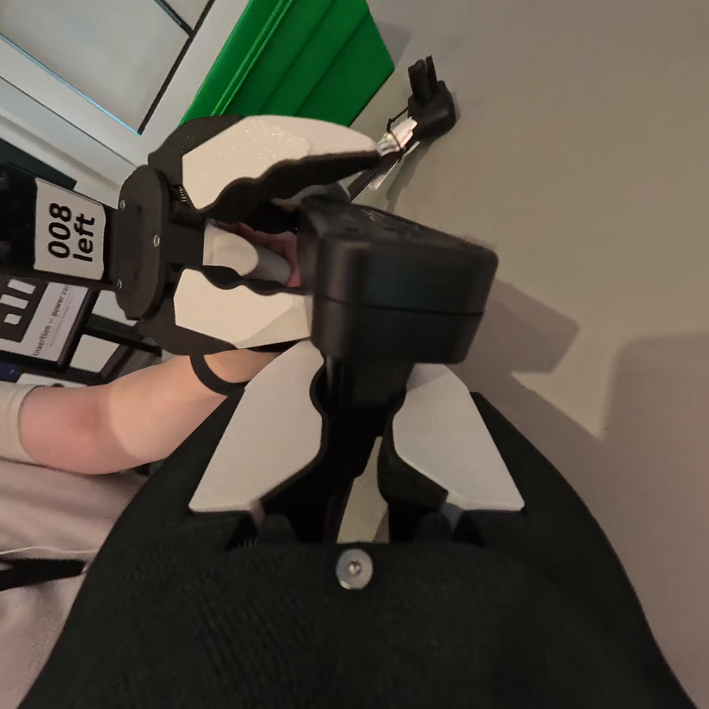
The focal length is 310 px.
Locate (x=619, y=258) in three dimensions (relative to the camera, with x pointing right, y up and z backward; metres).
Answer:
(0.119, 0.043, -0.137)

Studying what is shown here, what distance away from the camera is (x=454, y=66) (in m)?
0.25

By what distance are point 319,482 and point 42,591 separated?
337 millimetres

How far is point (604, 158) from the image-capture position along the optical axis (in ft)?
0.51

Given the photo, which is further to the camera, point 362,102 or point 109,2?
point 109,2

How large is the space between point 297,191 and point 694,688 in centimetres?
20.6

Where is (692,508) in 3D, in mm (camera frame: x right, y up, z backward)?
(113, -51, -102)

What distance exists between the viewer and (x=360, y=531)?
0.18 metres

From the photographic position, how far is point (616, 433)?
0.12m

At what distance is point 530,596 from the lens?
47mm

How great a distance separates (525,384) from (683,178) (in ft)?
0.36

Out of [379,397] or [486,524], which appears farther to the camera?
[379,397]

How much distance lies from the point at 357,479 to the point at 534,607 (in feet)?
0.49

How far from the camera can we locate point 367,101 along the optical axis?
323 millimetres

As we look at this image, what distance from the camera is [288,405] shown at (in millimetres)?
89

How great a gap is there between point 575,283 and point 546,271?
15mm

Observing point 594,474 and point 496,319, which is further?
point 496,319

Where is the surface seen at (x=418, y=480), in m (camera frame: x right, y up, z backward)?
(0.014, -0.028, -0.069)

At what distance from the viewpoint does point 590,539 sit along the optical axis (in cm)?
5.7

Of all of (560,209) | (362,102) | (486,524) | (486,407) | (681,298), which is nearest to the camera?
(486,524)

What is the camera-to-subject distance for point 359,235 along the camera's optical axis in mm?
61

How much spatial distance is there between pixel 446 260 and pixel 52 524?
405 mm

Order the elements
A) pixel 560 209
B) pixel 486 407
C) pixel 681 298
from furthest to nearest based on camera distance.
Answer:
1. pixel 560 209
2. pixel 681 298
3. pixel 486 407
